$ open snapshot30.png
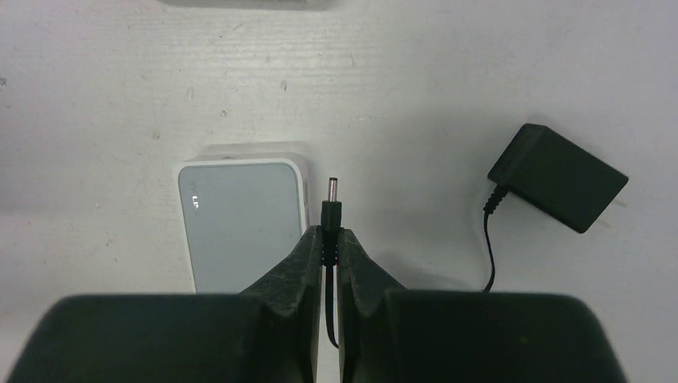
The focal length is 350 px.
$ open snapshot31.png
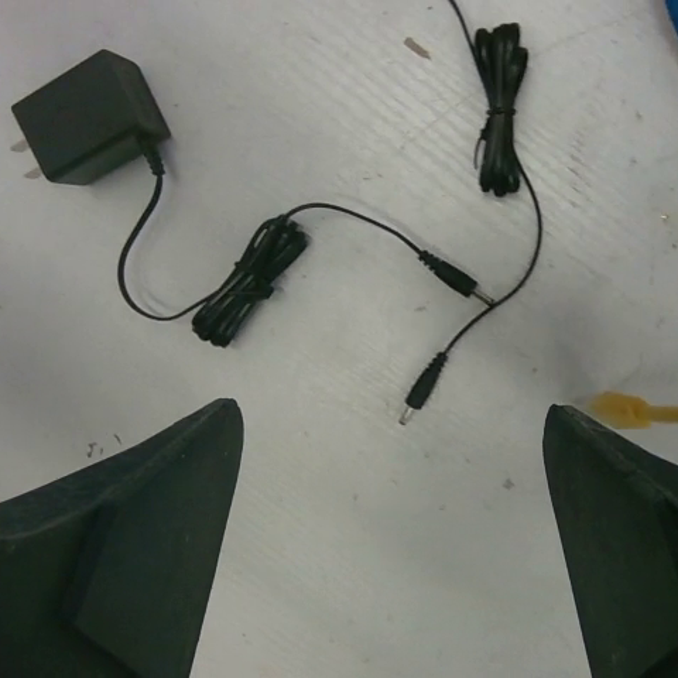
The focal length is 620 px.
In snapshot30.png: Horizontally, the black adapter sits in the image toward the right.
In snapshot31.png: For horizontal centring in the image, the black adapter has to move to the right.
